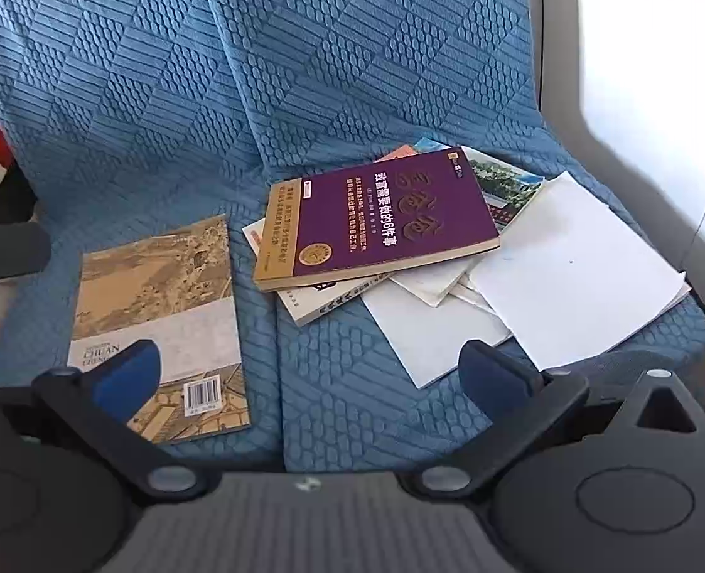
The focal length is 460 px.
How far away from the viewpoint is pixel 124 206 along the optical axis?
1.811 feet

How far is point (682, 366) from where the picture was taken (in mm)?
300

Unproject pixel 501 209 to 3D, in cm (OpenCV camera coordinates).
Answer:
(14.7, -7.3, 43.2)

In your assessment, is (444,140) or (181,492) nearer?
(181,492)

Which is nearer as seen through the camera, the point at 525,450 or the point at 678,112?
the point at 525,450

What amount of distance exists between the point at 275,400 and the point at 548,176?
1.181 ft

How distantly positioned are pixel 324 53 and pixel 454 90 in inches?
6.46

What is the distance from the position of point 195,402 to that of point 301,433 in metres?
0.092

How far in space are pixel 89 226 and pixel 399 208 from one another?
0.407m

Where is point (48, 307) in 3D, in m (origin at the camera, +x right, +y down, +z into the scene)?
(-0.354, 0.035, 0.457)

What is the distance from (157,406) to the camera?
1.178 feet

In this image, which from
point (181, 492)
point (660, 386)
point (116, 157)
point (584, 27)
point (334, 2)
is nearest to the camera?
point (181, 492)

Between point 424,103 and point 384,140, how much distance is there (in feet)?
0.217

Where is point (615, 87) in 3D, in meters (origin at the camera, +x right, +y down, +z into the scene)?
(0.332, -0.231, 0.463)

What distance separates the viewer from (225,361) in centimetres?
37.9

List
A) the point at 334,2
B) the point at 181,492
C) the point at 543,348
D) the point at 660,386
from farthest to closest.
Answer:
1. the point at 334,2
2. the point at 543,348
3. the point at 660,386
4. the point at 181,492

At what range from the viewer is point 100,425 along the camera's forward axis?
0.065 metres

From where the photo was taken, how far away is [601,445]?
6.2 cm

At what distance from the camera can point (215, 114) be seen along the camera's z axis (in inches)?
19.90

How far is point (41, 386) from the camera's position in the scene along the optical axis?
2.81 inches

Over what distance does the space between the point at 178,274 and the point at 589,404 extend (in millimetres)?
439

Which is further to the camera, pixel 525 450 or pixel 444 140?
pixel 444 140

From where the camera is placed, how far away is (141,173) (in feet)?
1.829
